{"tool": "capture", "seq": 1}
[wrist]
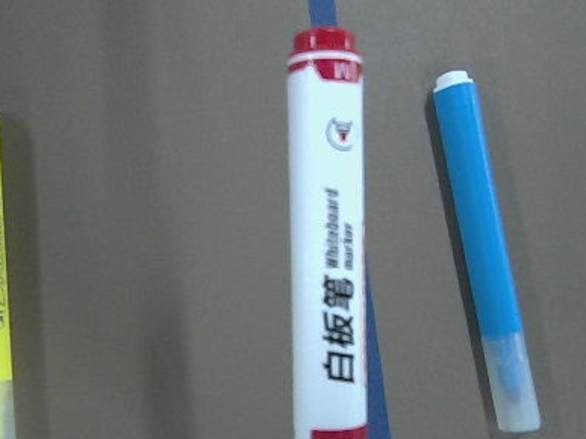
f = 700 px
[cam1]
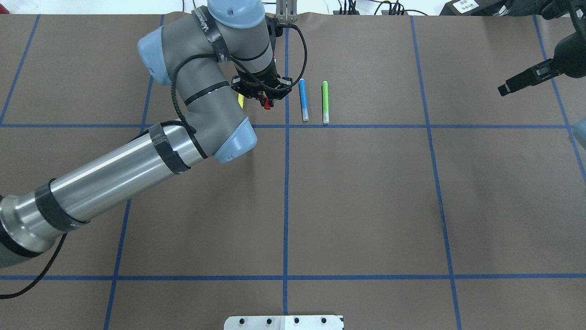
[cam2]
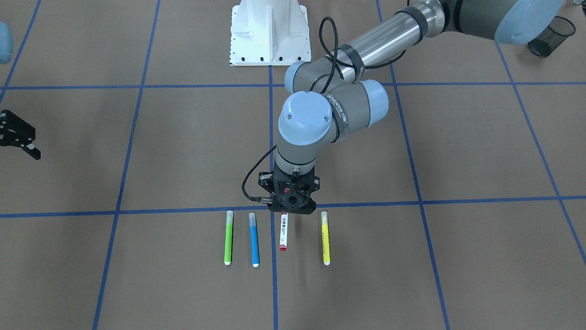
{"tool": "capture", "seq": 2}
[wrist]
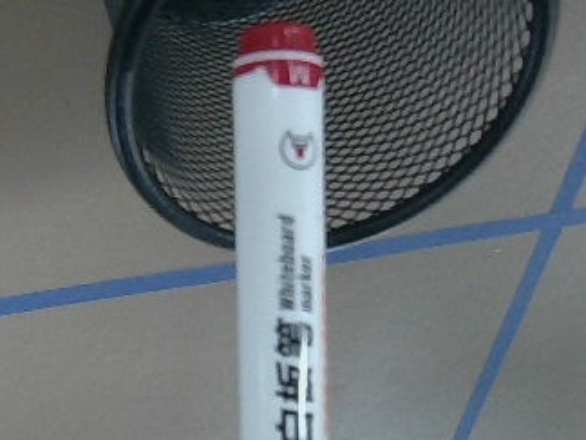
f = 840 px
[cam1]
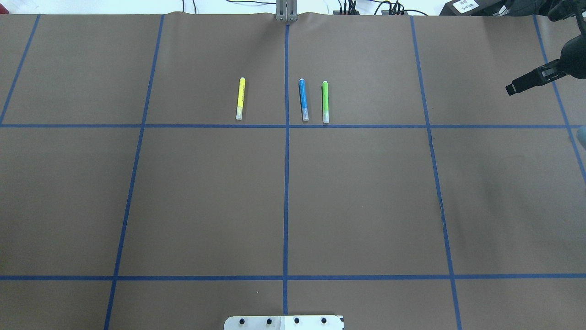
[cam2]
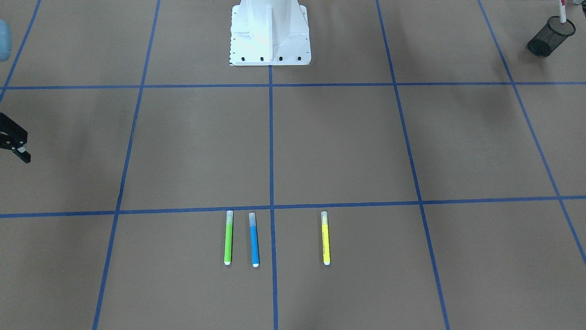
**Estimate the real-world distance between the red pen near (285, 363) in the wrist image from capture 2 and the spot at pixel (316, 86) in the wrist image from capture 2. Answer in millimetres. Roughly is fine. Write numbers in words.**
Forty-three millimetres

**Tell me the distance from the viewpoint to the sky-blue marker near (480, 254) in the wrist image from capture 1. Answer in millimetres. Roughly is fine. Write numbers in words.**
Two hundred fifty-six millimetres

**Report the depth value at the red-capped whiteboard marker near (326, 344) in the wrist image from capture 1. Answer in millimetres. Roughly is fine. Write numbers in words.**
One hundred thirty-six millimetres

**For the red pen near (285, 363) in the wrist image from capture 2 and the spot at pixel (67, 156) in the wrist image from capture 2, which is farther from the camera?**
The spot at pixel (67, 156) in the wrist image from capture 2

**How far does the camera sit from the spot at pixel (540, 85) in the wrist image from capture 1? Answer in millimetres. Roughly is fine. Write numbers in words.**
Two hundred seventy-seven millimetres

